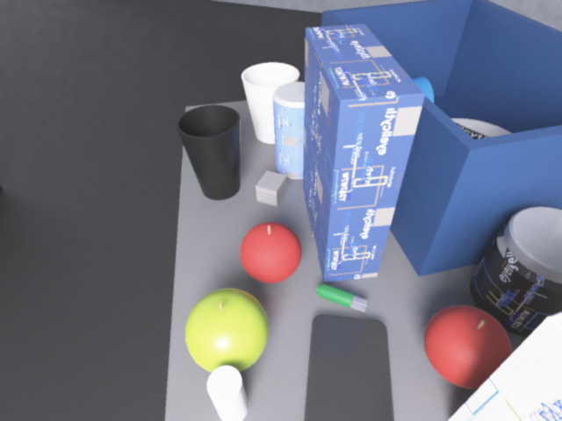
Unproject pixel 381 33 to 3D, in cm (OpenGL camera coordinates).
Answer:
(16.3, 28.6, -58.2)

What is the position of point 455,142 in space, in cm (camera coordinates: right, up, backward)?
(14.4, 5.6, -29.8)

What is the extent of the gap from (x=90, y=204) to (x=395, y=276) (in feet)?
4.35

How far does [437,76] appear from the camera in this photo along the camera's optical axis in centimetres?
66.1

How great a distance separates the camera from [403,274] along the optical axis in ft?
1.32

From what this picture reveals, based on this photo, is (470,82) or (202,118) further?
(470,82)

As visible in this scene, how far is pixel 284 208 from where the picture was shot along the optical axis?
0.49 meters

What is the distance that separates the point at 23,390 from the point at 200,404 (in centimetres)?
87.7

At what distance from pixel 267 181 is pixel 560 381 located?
0.36m

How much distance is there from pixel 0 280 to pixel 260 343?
122.8 cm

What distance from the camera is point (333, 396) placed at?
306mm

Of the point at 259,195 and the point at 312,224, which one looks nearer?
the point at 312,224

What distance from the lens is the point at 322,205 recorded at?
35.7cm

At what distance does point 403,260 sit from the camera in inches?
16.41

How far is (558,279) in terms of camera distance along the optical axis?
0.941 ft

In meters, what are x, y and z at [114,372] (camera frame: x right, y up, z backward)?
(-0.431, -0.420, -0.932)

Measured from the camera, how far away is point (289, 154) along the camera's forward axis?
19.51 inches

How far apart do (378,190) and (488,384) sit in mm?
160

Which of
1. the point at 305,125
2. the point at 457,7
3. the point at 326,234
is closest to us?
the point at 326,234

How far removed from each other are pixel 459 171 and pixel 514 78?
0.34 metres

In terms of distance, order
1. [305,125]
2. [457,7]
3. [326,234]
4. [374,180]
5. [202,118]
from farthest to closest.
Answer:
[457,7], [202,118], [305,125], [326,234], [374,180]

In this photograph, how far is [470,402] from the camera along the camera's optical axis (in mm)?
260
